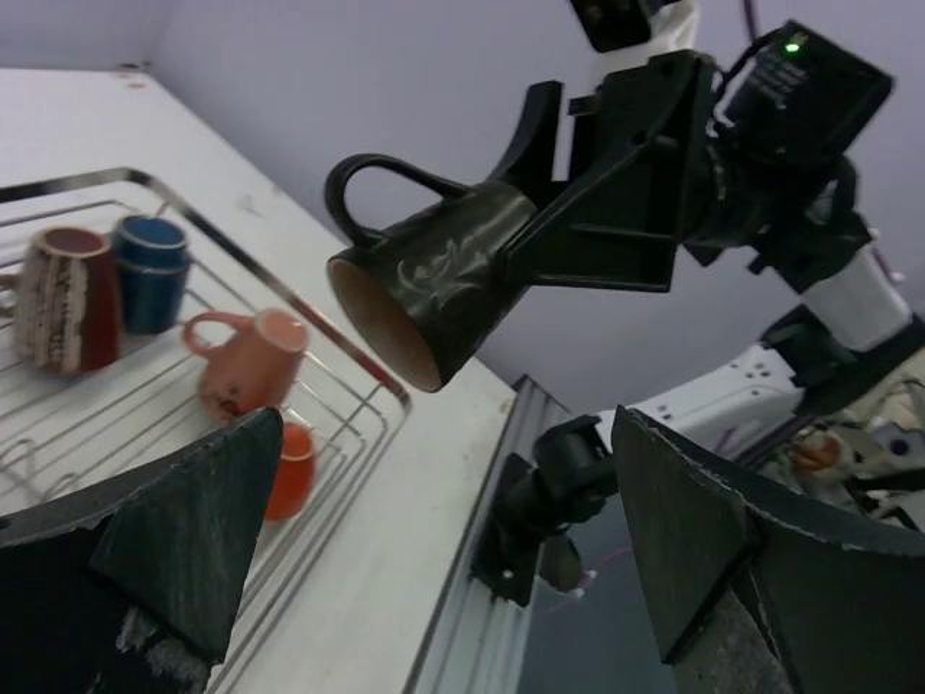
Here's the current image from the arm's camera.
- Looking from the camera, should the label 'the black mug at (419, 288) is on the left of the orange mug at (252, 369)' be rejected?
= yes
- Which way should the camera turn, left or right, for the blue mug at (149, 245) to still be visible after whatever is at the centre of the current view has left the frame?
= left
- If a robot asked for the rightmost of the blue mug at (149, 245) and the black mug at (419, 288) picked the blue mug at (149, 245), did it make a mistake?
= yes
